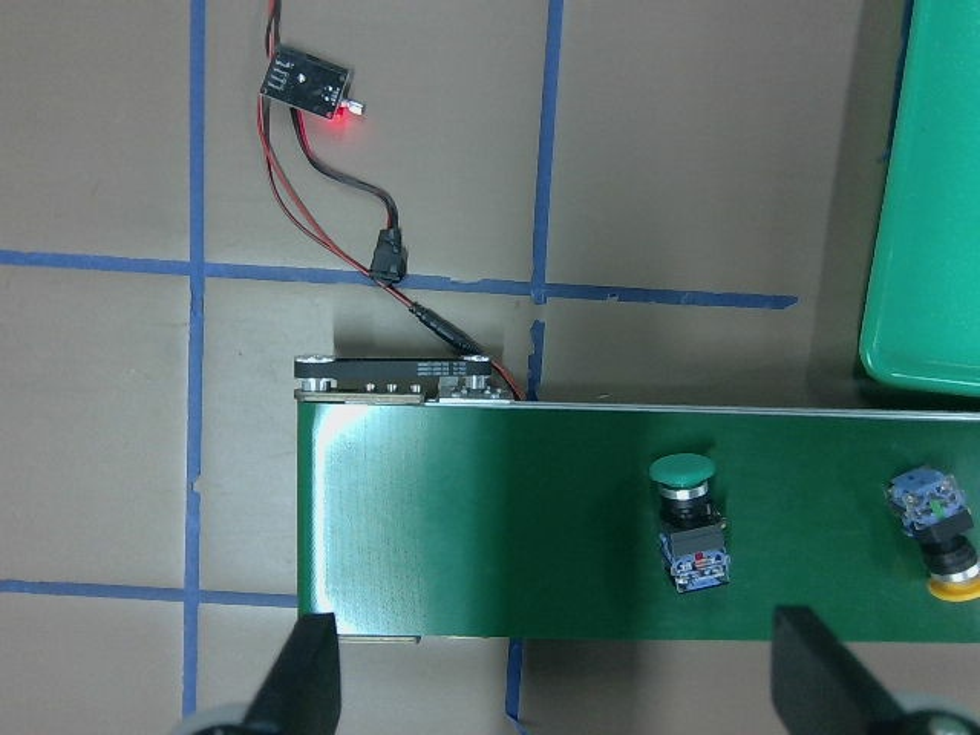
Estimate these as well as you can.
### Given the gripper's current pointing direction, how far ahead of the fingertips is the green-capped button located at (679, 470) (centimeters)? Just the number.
27.1

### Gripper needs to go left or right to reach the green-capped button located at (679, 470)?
right

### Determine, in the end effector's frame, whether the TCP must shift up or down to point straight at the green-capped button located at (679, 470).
down

